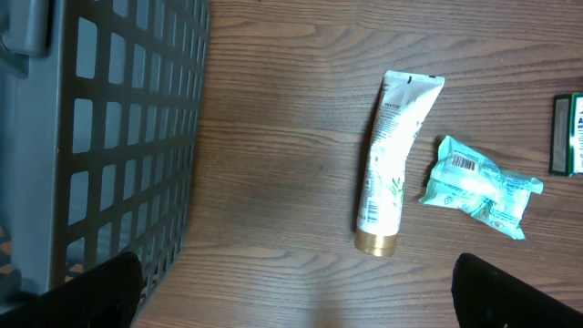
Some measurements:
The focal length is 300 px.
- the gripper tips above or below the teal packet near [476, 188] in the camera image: Below.
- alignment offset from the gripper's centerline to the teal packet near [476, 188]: Right: 20 cm / down: 9 cm.
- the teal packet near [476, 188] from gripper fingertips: 30 cm.
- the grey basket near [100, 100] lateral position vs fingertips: Left: 10 cm.
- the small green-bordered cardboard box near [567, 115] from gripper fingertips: 40 cm.
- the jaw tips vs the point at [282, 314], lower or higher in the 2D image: Higher.
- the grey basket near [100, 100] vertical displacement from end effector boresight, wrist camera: Up: 4 cm.
